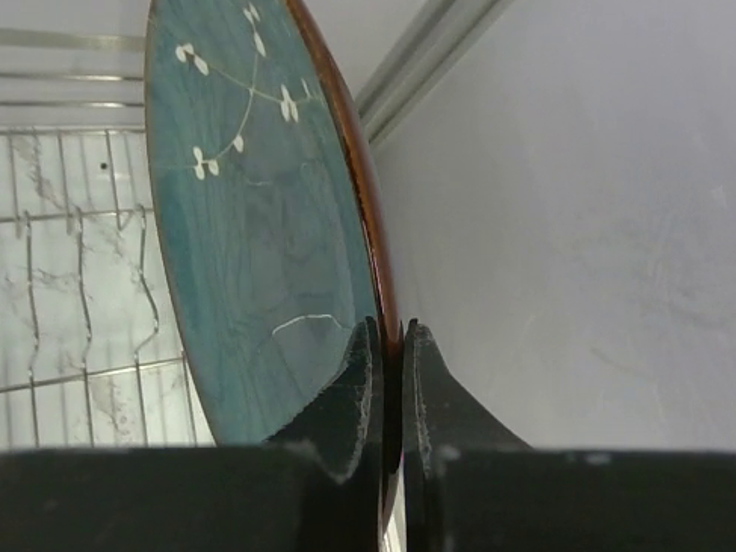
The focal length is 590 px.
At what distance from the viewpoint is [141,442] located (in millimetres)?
418

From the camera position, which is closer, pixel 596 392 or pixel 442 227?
pixel 596 392

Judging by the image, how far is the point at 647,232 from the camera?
0.898 ft

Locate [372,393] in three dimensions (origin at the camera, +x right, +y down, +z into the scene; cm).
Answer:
(0.1, 2.0, 9.9)

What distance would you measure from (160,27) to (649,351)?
0.263 meters

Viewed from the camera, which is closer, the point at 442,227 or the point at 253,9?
the point at 253,9

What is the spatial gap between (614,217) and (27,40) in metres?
0.344

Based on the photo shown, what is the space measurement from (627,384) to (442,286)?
7.14 inches

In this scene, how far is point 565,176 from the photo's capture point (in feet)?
1.046

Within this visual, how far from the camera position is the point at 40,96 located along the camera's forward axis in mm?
397

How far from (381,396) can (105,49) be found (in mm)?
355

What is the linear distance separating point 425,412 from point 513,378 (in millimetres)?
311

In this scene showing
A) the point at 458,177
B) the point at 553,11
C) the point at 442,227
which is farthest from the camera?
the point at 442,227

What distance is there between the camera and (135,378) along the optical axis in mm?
426

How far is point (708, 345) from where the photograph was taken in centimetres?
25.2

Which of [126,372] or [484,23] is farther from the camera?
[126,372]

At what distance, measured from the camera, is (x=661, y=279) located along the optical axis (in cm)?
27.0

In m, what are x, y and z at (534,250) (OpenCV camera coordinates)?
(0.101, -0.016, 0.352)

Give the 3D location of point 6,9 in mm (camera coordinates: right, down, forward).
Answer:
(-193, -142, 320)

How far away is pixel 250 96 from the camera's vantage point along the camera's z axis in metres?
0.203

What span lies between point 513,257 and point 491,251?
0.022 meters

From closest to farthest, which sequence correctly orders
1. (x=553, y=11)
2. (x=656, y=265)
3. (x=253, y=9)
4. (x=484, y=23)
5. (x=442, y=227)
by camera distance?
(x=253, y=9), (x=656, y=265), (x=553, y=11), (x=484, y=23), (x=442, y=227)

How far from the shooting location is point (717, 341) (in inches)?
9.75
